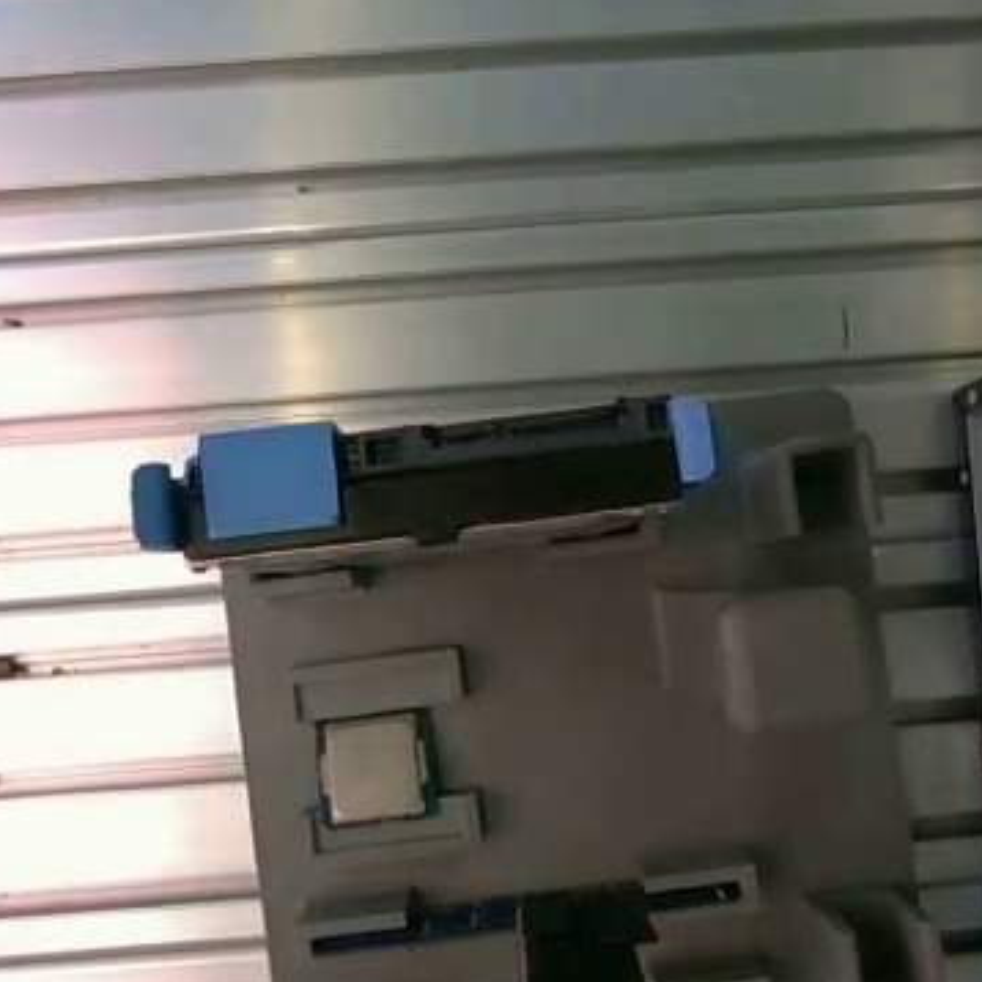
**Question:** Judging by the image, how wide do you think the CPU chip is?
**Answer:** Roughly 3.4 centimetres.

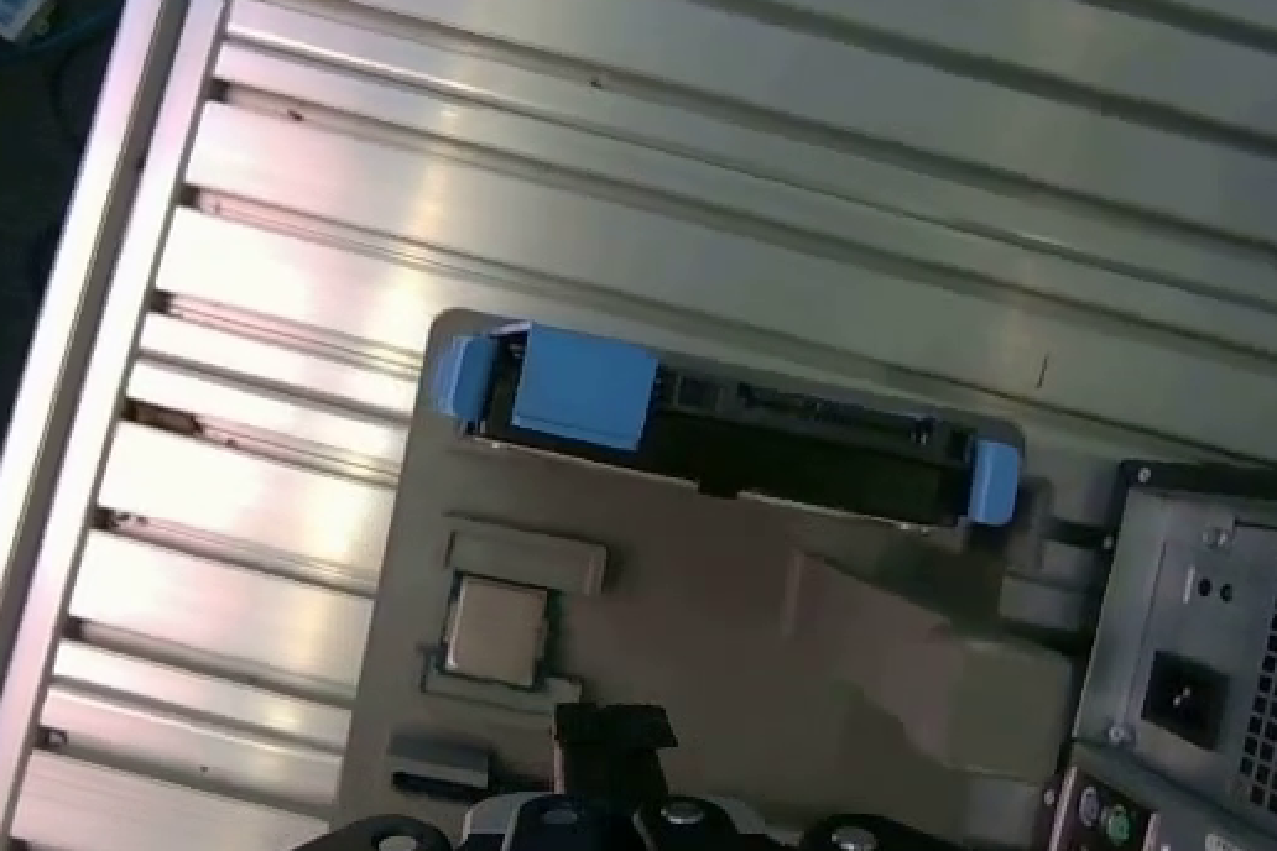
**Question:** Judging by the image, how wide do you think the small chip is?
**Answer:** Roughly 3.3 centimetres.

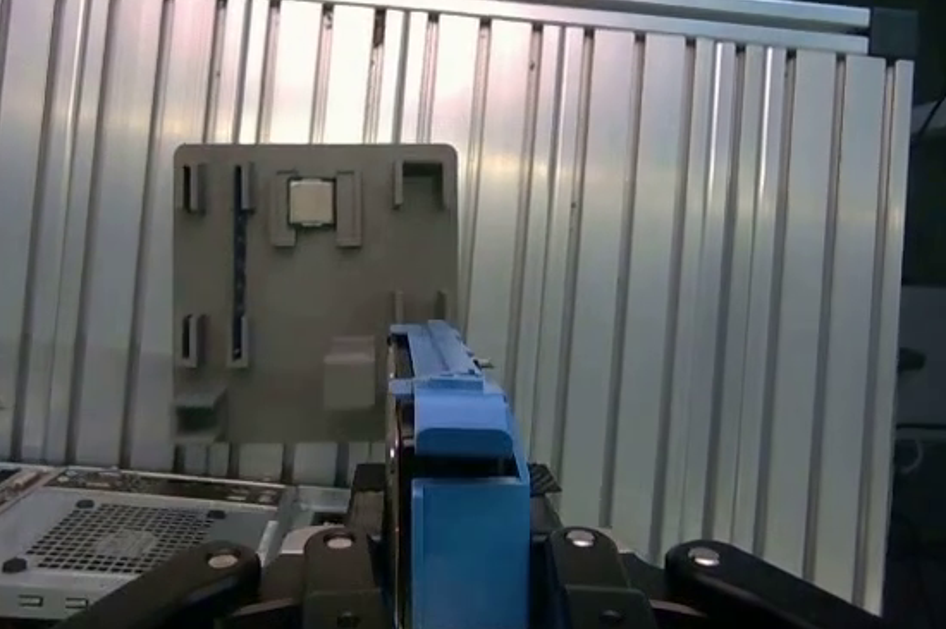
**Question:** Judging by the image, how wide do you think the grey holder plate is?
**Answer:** Roughly 20.5 centimetres.

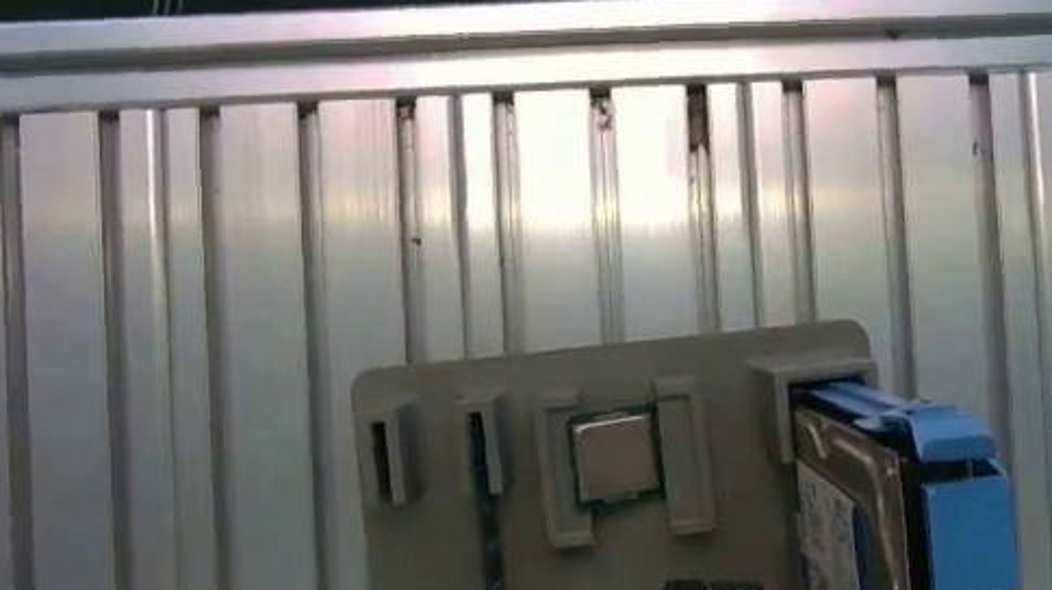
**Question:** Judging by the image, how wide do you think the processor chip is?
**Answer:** Roughly 3.0 centimetres.

